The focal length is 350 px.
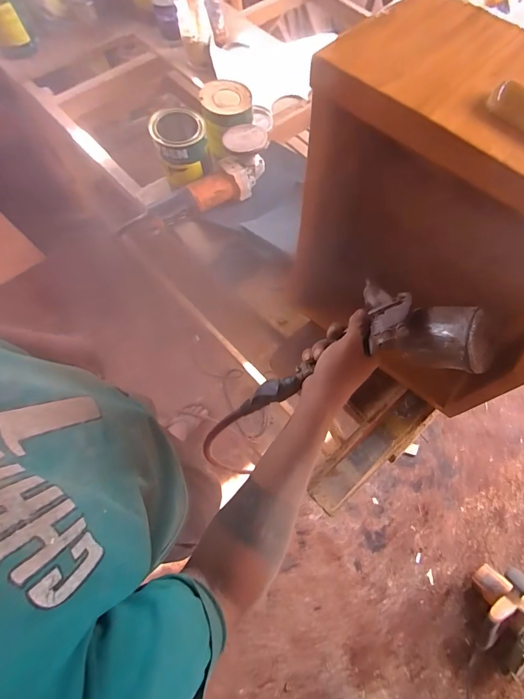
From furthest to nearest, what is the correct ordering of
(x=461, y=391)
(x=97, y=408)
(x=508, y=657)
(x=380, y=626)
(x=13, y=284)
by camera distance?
(x=13, y=284)
(x=380, y=626)
(x=508, y=657)
(x=461, y=391)
(x=97, y=408)

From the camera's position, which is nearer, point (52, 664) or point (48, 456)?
point (52, 664)

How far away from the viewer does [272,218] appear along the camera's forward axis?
744mm

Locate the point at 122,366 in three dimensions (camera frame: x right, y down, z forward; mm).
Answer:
(-593, 88, 1685)

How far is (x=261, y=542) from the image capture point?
34.8 cm

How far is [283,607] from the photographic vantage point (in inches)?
43.17

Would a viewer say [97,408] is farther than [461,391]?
No

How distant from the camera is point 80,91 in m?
1.046

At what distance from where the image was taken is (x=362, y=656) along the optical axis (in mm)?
998

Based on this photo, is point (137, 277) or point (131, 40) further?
point (137, 277)

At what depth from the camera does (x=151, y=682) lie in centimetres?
24.4

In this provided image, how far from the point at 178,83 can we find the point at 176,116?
0.416 meters

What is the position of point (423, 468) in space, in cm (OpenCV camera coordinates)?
(62.5, 45.6, 123.0)

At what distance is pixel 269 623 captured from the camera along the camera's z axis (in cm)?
107.8

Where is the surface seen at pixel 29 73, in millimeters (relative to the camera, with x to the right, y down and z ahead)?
(-593, -725, 1085)

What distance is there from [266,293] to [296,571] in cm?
96.0

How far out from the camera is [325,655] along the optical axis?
104.1cm

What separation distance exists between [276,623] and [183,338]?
1.192 m

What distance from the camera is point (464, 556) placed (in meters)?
1.089

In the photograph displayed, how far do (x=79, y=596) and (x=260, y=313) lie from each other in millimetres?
511

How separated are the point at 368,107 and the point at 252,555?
0.416 m

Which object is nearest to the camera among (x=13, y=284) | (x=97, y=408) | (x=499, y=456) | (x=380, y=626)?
(x=97, y=408)

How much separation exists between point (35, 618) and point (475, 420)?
55.15 inches
